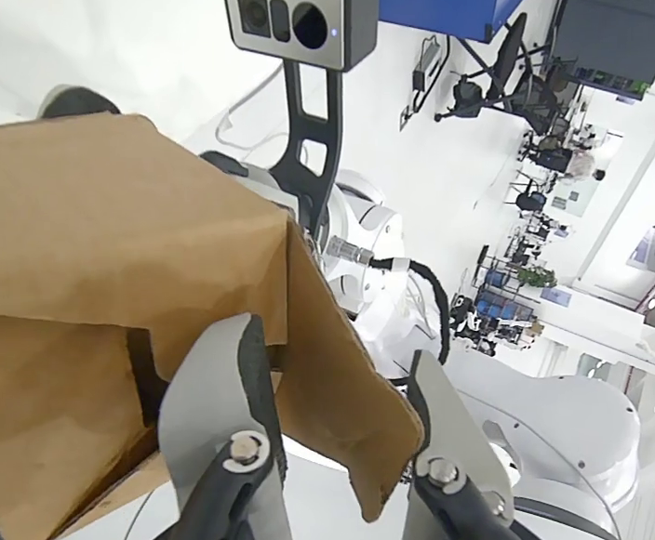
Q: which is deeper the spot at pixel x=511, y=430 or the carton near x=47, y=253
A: spot at pixel x=511, y=430
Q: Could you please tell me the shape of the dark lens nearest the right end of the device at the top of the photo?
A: Round
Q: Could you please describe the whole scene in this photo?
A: A two-fingered gripper reaches toward an open brown cardboard box, with one of the box's flaps between its fingers. White robot arm parts and a mounted camera-like device are nearby. Behind them is a bright, white-floored room with chairs, desks and a plant, seen turned on its side.
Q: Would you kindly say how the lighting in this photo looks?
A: Bright overall
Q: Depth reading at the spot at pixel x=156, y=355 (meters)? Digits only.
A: 0.1
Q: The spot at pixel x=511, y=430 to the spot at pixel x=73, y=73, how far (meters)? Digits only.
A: 0.5
